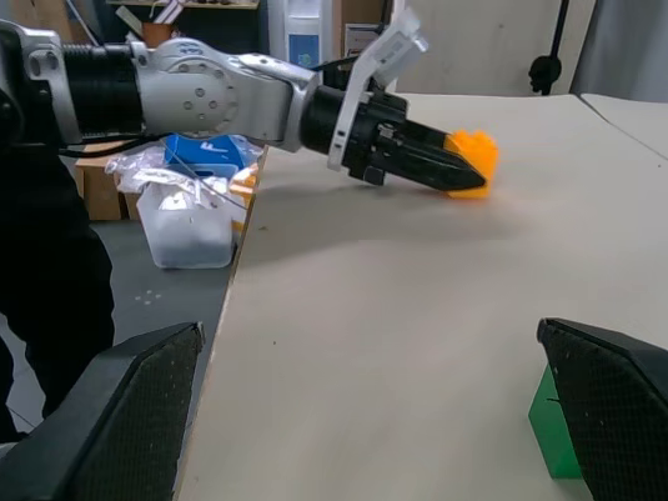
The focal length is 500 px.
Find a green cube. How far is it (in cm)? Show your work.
Location: (553, 432)
Endpoints: (538, 389), (564, 478)
Size in pixels = sqrt((564 - 538)^2 + (478 - 389)^2) = 93 px
Real size ≈ 3.6 cm
Distance from the camera = focal length * real size / size in pixels = 500 * 3.6 / 93 = 19.4 cm
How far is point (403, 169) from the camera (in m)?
0.369
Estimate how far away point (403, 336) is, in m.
0.254
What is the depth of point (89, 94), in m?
0.305
